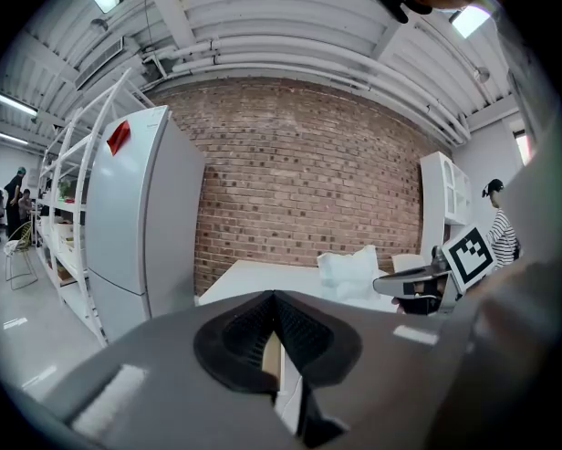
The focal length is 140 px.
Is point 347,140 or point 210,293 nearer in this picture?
point 210,293

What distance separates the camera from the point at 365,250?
23.8cm

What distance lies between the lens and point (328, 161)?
1.079m

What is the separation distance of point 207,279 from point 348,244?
1206 millimetres

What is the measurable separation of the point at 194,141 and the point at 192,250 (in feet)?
3.102

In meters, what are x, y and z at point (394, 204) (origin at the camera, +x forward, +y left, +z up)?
(1.148, -1.114, 0.195)

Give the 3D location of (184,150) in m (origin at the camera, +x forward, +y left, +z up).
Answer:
(0.635, 0.549, 0.436)

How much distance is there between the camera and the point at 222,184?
1004 mm

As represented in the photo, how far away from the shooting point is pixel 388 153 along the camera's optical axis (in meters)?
1.146

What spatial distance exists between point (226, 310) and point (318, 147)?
127.9 centimetres

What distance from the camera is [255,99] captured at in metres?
1.027

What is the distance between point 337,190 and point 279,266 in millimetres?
762

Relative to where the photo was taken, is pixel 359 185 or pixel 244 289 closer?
pixel 244 289

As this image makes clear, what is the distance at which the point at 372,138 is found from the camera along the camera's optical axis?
112.8cm

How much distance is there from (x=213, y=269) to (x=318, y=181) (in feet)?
3.637

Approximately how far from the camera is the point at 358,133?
43.76 inches

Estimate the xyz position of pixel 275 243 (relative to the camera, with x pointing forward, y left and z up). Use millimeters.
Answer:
(1042, 45, -139)

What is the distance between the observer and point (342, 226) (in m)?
1.090

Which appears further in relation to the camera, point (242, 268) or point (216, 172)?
point (216, 172)

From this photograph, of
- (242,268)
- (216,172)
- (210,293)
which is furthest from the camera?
(216,172)

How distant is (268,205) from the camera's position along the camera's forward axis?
1.036 meters

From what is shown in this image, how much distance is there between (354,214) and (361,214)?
0.076 m

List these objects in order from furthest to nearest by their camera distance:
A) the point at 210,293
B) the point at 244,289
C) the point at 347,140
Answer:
1. the point at 347,140
2. the point at 244,289
3. the point at 210,293
